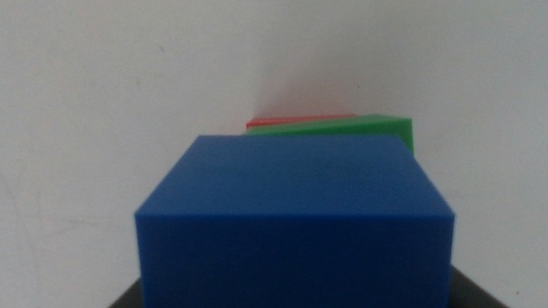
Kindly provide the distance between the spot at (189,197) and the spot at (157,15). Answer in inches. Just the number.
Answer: 6.3
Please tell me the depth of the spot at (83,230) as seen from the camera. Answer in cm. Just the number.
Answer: 24.6
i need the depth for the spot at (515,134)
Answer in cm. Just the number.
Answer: 23.7
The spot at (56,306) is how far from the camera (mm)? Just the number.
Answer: 249
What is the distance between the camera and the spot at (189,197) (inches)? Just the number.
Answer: 4.0
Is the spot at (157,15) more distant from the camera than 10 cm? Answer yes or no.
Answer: yes
